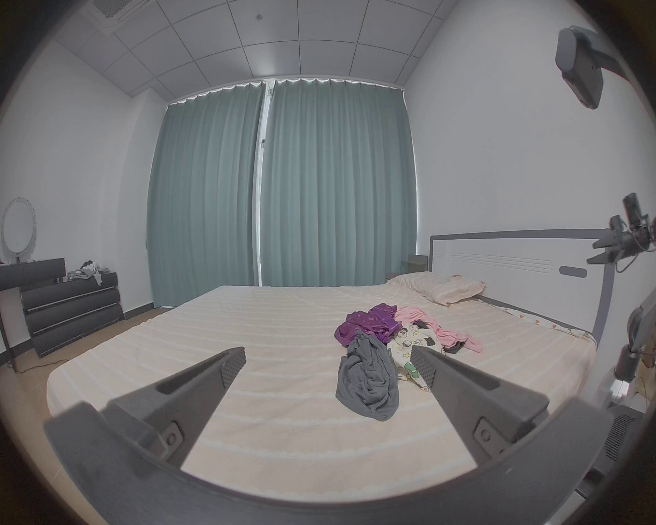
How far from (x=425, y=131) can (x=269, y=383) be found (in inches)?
91.55

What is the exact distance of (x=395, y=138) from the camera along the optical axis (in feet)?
5.674

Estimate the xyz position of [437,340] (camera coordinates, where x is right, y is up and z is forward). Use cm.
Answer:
(35.0, -24.7, 47.1)

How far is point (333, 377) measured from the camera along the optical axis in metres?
0.419

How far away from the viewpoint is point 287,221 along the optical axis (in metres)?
1.765

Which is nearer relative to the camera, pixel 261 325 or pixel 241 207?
pixel 261 325

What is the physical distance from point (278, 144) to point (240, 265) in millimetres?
1370

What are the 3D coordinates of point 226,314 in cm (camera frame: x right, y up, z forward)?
(-52.3, -27.3, 82.3)

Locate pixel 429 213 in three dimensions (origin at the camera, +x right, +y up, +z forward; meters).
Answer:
(1.037, 0.489, 1.594)

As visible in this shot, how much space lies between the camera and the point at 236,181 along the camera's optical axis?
1658mm

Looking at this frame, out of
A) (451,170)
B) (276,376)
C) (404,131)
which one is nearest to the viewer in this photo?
(276,376)

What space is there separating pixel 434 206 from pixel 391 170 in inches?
25.85

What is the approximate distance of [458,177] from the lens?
114.4cm

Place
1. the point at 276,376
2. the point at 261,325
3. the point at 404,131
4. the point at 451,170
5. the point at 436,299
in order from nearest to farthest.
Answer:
the point at 276,376 → the point at 261,325 → the point at 436,299 → the point at 451,170 → the point at 404,131

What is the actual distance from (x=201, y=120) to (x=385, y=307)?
279.0 centimetres

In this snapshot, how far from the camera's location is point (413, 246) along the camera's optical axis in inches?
74.47

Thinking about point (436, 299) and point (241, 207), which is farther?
point (241, 207)

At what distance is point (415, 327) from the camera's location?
1.749 feet

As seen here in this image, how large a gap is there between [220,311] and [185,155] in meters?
2.046

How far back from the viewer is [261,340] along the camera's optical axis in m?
0.598

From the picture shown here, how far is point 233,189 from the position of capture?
5.469 feet

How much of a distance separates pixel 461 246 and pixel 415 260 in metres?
0.637

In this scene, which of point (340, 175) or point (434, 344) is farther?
point (340, 175)
